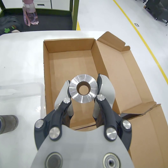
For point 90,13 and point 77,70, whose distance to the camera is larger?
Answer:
point 90,13
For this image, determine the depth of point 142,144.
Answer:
232 millimetres
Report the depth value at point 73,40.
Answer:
306 millimetres
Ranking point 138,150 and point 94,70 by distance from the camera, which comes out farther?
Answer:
point 94,70
